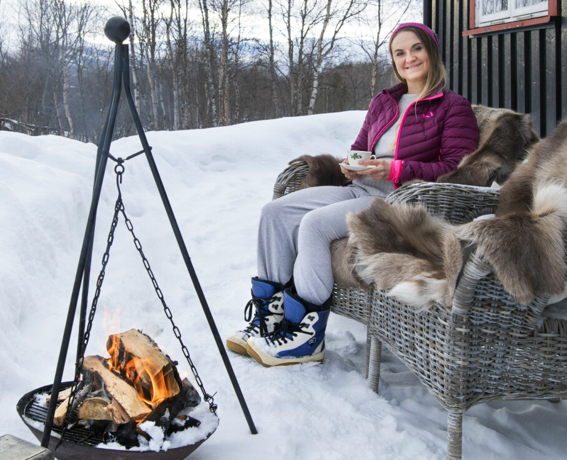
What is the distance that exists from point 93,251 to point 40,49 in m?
17.3

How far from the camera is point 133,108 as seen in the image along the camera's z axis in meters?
1.28

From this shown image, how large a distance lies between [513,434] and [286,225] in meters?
1.17

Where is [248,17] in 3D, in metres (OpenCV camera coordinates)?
(-1.11, -6.68, 15.28)

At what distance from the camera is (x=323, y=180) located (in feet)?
8.29

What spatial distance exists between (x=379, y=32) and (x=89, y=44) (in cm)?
1165

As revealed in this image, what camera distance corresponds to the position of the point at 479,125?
7.53 ft

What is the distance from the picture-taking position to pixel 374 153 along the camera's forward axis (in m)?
2.39

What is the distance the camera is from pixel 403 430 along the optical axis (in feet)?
5.20

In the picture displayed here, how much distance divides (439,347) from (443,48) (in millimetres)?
3846

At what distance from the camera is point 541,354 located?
1.27 metres

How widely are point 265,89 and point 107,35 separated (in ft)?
61.5

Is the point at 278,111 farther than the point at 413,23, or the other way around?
the point at 278,111

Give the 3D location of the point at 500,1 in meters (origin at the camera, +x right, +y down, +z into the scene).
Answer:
(1.61, -1.69, 3.60)

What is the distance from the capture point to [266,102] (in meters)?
19.6

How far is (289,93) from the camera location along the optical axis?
58.7ft

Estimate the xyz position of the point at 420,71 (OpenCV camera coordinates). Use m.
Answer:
(0.63, -0.73, 2.25)

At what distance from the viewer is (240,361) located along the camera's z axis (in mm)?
2037

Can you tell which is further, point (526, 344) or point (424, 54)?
point (424, 54)

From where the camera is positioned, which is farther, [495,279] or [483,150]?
[483,150]

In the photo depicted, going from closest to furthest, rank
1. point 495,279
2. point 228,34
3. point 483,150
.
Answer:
point 495,279 → point 483,150 → point 228,34

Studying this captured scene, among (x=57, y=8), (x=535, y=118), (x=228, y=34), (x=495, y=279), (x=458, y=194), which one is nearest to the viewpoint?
(x=495, y=279)

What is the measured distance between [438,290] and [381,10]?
14870 millimetres
